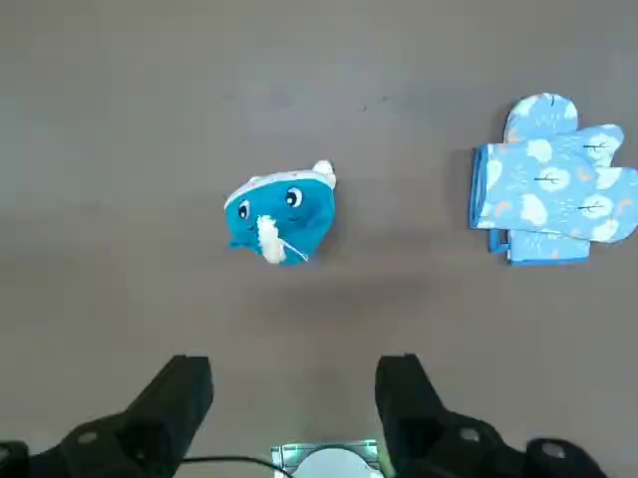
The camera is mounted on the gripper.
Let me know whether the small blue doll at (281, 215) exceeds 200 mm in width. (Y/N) N
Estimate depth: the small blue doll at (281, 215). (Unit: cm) The z-distance from the camera to the small blue doll at (281, 215) is 43.7 cm.
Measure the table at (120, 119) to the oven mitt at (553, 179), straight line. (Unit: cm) A string stretched from the table at (120, 119) to the oven mitt at (553, 179) would measure 66.5 cm.
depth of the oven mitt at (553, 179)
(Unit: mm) Relative to the camera, the oven mitt at (553, 179) sits at a depth of 568 mm.
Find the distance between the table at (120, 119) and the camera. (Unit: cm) The table at (120, 119) appears at a camera distance of 59.4 cm.
